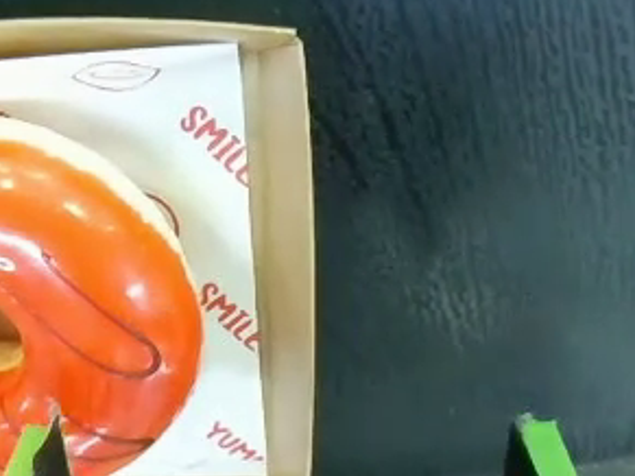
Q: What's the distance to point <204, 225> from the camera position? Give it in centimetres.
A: Roughly 15.7 cm.
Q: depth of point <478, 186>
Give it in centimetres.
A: That's 18.5 cm.
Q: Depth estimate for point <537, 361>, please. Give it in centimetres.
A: I'd estimate 20.8 cm.
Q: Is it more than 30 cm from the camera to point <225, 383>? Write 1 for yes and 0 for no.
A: 0
